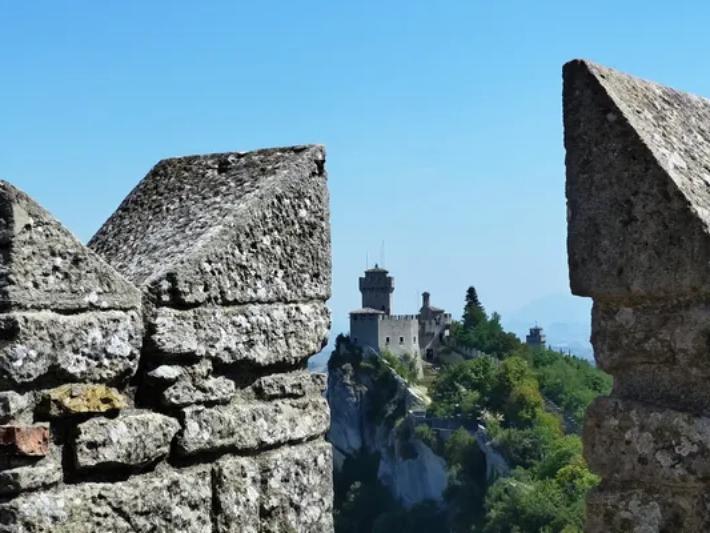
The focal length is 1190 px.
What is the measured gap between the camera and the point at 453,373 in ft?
243

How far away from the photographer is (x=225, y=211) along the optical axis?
10.2 ft

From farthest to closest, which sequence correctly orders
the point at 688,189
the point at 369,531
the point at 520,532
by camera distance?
1. the point at 369,531
2. the point at 520,532
3. the point at 688,189

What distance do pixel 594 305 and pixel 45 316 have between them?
149 centimetres

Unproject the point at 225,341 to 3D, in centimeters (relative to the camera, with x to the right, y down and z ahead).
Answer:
(-32, 19, 294)

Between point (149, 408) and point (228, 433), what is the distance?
24cm

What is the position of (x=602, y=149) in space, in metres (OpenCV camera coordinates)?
(0.66, -0.31, 3.20)

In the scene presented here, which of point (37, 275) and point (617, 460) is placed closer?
point (37, 275)

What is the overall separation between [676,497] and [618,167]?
2.83 feet

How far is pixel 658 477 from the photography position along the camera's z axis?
298 centimetres

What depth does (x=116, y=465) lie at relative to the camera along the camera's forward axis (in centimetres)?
263

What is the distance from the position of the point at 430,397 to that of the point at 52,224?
74097mm

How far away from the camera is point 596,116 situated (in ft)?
10.6

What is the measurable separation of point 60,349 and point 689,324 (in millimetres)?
1525

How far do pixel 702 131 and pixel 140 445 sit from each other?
6.29ft

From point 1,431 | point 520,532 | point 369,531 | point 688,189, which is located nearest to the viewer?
point 1,431

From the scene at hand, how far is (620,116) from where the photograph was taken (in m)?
3.19

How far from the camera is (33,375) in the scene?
2448 millimetres

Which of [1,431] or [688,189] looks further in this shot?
[688,189]

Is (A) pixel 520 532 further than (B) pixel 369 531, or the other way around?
(B) pixel 369 531

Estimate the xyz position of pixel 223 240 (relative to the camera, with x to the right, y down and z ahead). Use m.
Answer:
(-0.33, -0.06, 2.97)

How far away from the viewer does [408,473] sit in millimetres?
74175

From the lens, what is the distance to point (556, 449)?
6502 centimetres
